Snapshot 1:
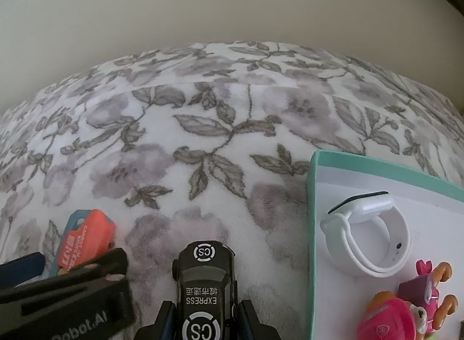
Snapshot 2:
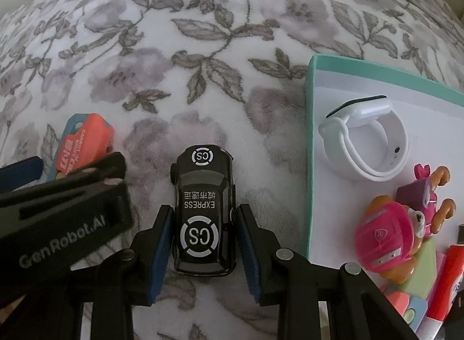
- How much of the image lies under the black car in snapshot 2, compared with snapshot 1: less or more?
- more
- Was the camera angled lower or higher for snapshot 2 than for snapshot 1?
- lower
